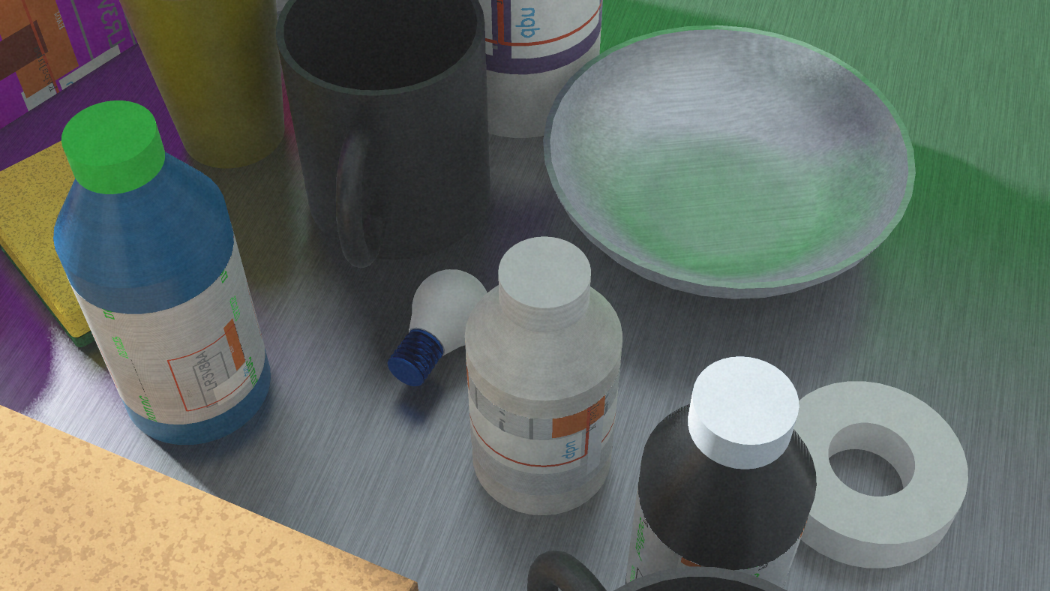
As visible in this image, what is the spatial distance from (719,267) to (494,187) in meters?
0.111

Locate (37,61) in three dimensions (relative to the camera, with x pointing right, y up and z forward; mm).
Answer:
(-233, 112, 609)

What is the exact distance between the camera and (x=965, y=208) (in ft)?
1.908

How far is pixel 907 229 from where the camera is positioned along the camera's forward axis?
0.574 meters

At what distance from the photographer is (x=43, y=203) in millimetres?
551

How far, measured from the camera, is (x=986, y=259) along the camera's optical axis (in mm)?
562

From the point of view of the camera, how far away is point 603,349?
16.84 inches

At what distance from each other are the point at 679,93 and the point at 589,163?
64mm

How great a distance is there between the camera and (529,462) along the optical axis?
0.454m

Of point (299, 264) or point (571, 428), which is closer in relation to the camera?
point (571, 428)

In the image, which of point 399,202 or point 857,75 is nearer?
point 399,202

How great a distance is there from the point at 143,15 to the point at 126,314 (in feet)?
0.484

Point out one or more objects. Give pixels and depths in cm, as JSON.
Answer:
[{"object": "mug", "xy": [389, 128], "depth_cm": 50.1}, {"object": "bulb", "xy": [436, 323], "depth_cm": 50.8}]

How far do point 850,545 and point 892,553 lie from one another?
1.6 centimetres

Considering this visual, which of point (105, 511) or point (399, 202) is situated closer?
point (105, 511)

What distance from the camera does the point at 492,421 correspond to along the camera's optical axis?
0.445 metres

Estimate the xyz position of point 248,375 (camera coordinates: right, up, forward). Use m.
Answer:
(-0.107, -0.031, 0.495)

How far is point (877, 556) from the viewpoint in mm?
462
